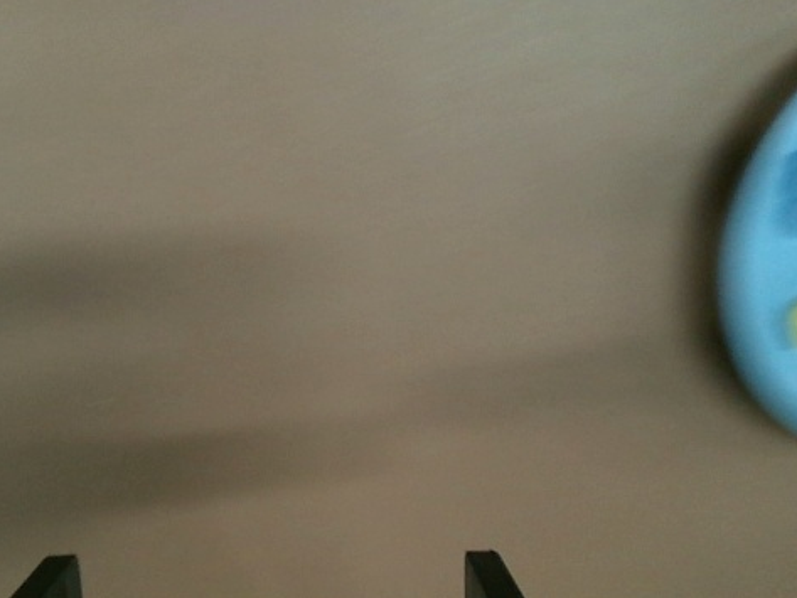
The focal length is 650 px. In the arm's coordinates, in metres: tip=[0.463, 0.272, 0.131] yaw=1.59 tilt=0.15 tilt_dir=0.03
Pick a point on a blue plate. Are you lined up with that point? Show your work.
Blue plate: pixel (787, 241)
Spot straight below the gripper: (289, 379)
Gap right in the picture ≈ 0.217 m
Gap up in the picture ≈ 0.060 m
Picture right, in the arm's axes = (cos(yaw), sin(yaw)) = (cos(1.59), sin(1.59)) = (-0.019, 1.000)
Picture up, in the arm's axes = (-sin(yaw), cos(yaw)) = (-1.000, -0.019)
Move = gap right × picture right + gap up × picture up = 0.217 × (-0.019, 1.000) + 0.060 × (-1.000, -0.019) = (-0.064, 0.216) m
Goal = tip + move = (0.463, 0.272) + (-0.064, 0.216) = (0.399, 0.488) m
Distance to move = √((-0.064)² + 0.216²) = 0.225 m
Lined up (within 0.02 m)? 0.225 ≥ 0.02, so no
